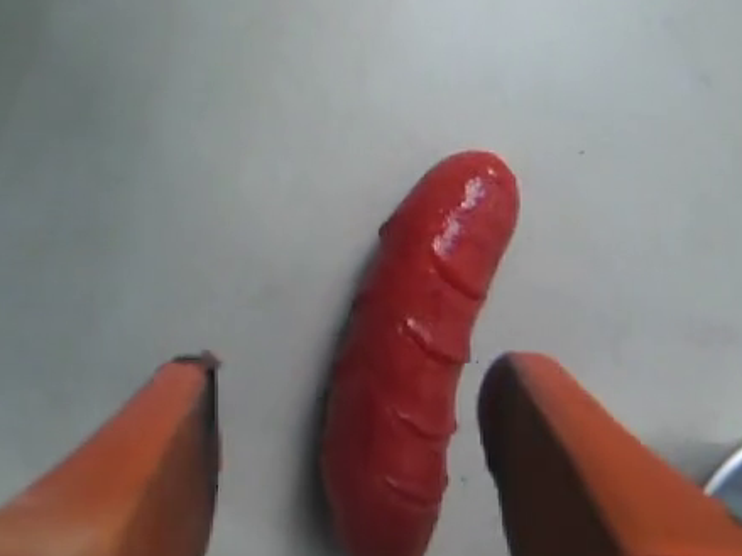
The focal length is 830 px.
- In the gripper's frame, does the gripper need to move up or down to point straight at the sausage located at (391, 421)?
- down
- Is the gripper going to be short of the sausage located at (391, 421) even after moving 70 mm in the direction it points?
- nope
